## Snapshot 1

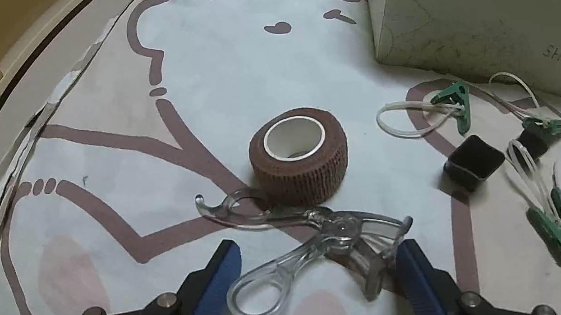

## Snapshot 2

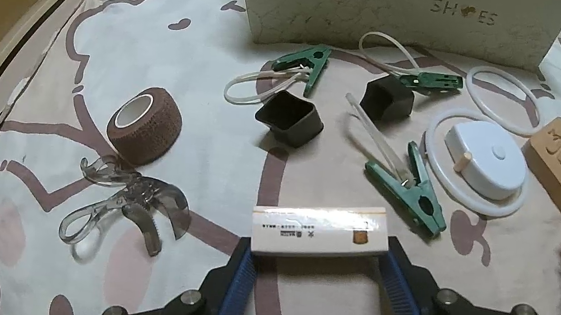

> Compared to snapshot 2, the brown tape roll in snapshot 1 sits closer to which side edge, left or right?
Right
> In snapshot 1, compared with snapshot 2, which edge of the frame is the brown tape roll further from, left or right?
Left
